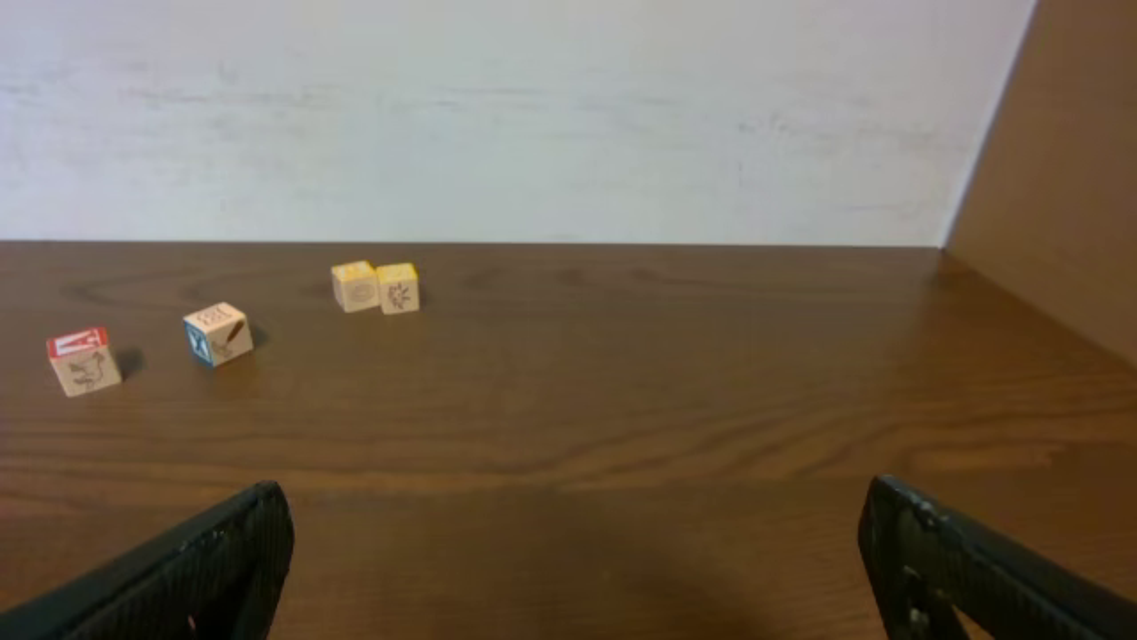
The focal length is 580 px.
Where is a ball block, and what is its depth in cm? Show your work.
Position in the image: (397, 276)
Edge pixels: (396, 266), (402, 311)
Apparent size = √((402 − 396)² + (311 − 266)²) = 45 px
Real size ≈ 3.8 cm
Depth = focal length × real size / apparent size = 580 × 3.8 / 45 = 49.0 cm
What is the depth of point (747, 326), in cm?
48.9
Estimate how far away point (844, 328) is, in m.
0.495
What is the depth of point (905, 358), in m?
0.461
